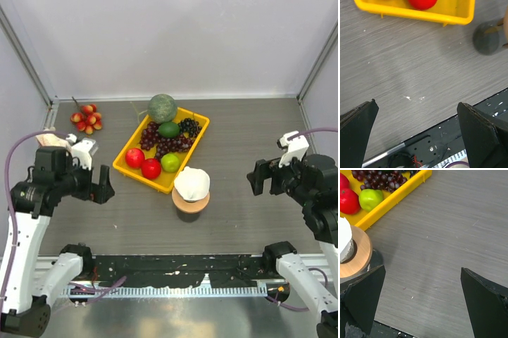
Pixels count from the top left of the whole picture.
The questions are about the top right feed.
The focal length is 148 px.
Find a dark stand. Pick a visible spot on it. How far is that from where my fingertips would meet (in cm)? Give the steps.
Where the fingertips would meet: at (416, 104), depth ≈ 14.9 cm
Dark stand: at (486, 37), depth ≈ 39.7 cm
Ahead = object depth - fingertip depth = 39.7 - 14.9 = 24.8 cm
Right of the fingertips ≈ 18.4 cm
Down from the fingertips ≈ -15.2 cm
Distance = √(ahead² + right² + down²) = √(24.8² + 18.4² + (-15.2)²) = 34.4 cm
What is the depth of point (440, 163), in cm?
41.0
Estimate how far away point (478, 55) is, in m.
0.401
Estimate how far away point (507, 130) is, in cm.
7.5
